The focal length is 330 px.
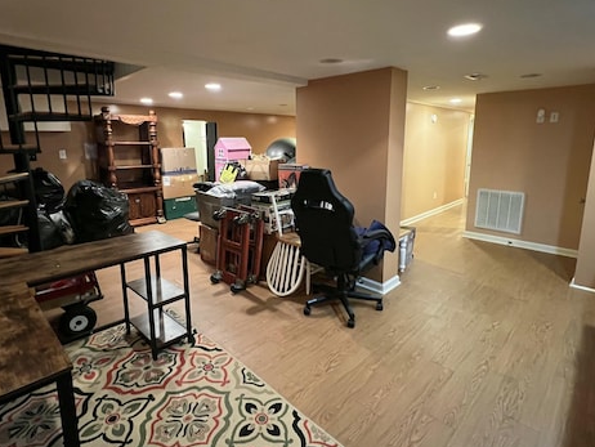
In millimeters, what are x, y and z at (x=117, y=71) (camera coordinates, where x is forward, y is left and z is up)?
(3171, 1823, 1547)

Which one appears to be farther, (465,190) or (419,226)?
(465,190)

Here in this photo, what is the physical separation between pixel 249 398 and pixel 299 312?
1.05 meters

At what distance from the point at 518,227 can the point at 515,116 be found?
1.53m

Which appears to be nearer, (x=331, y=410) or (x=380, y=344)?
(x=331, y=410)

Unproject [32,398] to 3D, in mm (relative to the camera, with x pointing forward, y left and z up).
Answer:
(2023, 1589, -1036)

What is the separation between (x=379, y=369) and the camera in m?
2.33

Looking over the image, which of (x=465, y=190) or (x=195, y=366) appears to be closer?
(x=195, y=366)

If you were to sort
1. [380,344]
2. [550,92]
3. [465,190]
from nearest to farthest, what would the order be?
1. [380,344]
2. [550,92]
3. [465,190]

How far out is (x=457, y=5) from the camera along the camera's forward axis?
1.55 m

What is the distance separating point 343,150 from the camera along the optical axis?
132 inches

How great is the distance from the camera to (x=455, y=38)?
2.05 m

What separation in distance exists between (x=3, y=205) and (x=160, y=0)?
1972mm

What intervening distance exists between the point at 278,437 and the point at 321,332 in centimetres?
98

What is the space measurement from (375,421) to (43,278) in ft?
6.46

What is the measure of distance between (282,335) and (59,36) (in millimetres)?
2565

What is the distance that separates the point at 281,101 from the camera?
5.29 meters

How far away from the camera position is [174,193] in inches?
240

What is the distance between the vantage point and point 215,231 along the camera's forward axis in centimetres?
394

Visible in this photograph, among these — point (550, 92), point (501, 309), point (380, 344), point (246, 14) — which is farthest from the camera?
point (550, 92)

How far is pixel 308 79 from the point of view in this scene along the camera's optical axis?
135 inches

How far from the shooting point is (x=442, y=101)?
529 cm

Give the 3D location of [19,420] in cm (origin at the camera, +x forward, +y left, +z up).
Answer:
(188, 154, -108)
